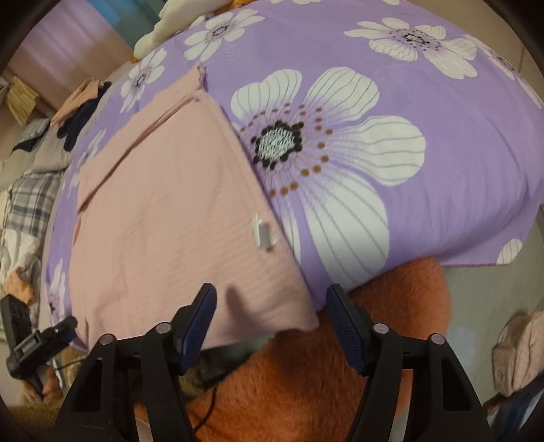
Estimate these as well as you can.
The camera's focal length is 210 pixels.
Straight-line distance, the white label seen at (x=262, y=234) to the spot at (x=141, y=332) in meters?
0.144

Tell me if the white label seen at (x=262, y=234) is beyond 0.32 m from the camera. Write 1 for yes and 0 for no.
0

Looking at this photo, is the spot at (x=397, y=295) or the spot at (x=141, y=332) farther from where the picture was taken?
spot at (x=141, y=332)

